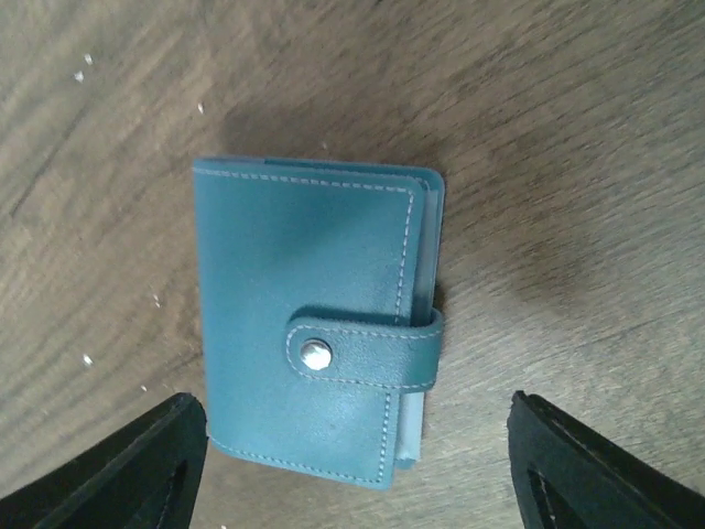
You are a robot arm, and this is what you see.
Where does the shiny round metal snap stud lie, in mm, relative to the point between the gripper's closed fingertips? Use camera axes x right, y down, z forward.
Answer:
(-12, -7, 33)
